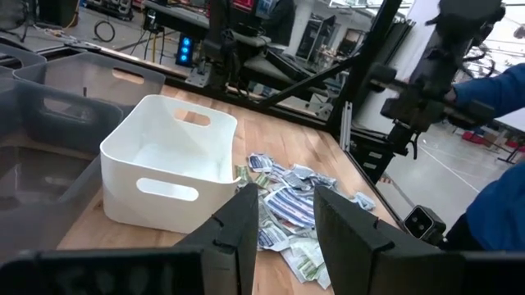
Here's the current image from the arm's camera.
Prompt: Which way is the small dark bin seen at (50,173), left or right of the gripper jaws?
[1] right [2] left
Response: [2]

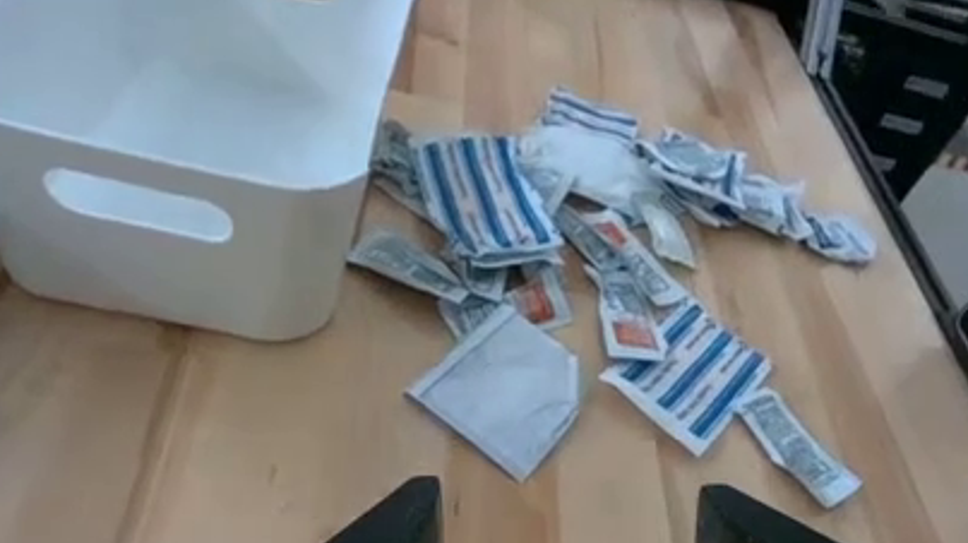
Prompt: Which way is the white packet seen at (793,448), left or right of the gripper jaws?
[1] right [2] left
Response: [1]

